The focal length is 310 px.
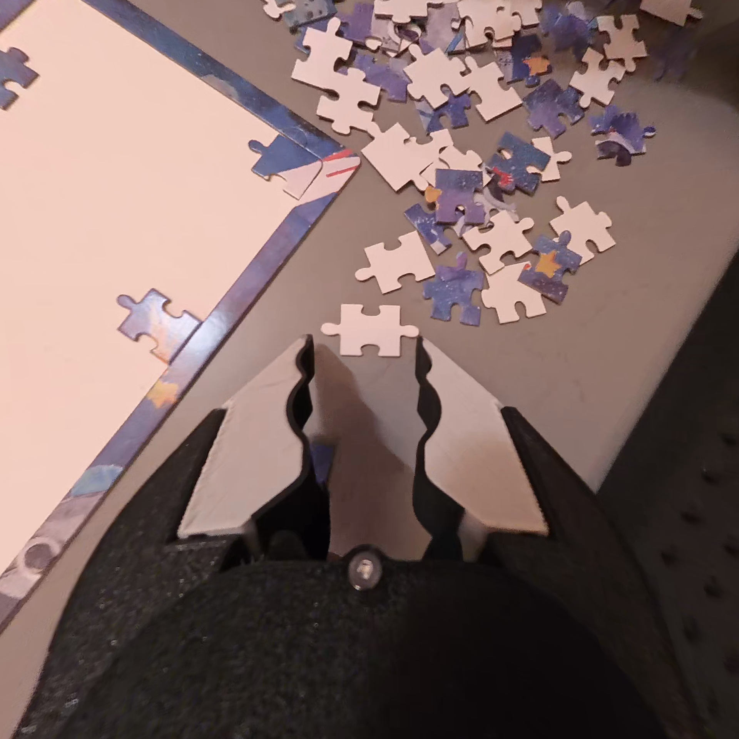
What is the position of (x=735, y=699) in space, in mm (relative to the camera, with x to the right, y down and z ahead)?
(158, 142, 134)

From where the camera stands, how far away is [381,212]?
0.174 metres

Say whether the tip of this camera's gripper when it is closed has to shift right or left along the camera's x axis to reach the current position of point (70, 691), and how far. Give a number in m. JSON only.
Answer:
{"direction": "left", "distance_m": 0.041}

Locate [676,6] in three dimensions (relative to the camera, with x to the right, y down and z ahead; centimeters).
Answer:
(20.0, -23.7, 20.3)

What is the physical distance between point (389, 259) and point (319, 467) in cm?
11.5

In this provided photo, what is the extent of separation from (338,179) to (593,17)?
20.0 centimetres

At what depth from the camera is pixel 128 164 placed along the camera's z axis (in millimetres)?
166

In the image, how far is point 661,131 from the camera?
0.192 m

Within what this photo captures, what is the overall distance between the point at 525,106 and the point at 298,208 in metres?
0.151

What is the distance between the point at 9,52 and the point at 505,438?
31.1cm

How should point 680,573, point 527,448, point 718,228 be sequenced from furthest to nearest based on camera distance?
point 718,228
point 680,573
point 527,448

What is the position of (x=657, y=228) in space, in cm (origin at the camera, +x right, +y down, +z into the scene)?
(17.0, -8.4, 18.4)

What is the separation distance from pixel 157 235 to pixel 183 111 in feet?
0.243

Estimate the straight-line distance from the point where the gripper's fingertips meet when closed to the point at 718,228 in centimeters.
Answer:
22.4

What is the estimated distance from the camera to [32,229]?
15.8 cm

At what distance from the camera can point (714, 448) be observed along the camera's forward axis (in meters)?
0.148

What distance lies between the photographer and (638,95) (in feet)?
0.636

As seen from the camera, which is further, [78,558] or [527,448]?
[78,558]

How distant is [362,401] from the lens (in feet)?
0.525

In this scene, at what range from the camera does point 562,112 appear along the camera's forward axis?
187mm

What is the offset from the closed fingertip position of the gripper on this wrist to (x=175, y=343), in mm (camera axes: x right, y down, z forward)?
(-98, 1, 4)

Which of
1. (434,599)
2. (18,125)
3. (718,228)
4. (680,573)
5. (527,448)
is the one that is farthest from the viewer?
(718,228)

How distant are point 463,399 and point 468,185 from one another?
0.457 feet

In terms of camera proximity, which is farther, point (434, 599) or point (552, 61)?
point (552, 61)

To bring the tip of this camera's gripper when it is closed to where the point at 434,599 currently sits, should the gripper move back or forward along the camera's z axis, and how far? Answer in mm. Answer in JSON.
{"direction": "back", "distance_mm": 105}

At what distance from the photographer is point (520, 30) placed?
19.4 centimetres

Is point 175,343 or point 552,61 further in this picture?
point 552,61
